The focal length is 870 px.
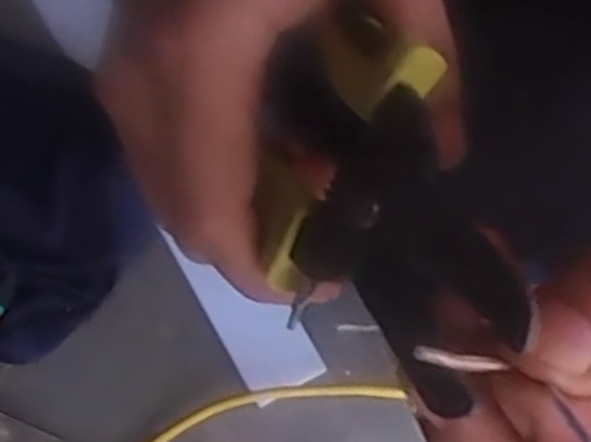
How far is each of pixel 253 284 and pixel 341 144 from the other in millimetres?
59

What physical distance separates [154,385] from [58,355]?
0.066 metres

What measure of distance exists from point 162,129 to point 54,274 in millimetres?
367

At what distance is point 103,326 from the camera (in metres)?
0.556

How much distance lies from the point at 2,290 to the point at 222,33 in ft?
1.275

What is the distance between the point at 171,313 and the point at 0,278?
0.366ft

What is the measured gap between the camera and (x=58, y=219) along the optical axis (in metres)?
0.557

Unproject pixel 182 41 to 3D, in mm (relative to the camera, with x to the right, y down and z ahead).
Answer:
(-26, -41, 202)

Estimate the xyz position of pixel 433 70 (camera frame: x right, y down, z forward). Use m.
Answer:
(0.029, -0.032, 0.192)

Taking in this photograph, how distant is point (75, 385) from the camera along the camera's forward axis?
21.38 inches

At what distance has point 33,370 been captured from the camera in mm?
542

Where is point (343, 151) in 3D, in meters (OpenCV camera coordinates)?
(0.013, -0.019, 0.251)

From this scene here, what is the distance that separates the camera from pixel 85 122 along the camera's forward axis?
0.565m

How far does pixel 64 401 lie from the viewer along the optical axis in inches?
21.27

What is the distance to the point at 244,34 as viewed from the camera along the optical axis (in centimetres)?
20.7

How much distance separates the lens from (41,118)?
558 mm

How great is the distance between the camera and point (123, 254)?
56.4 cm
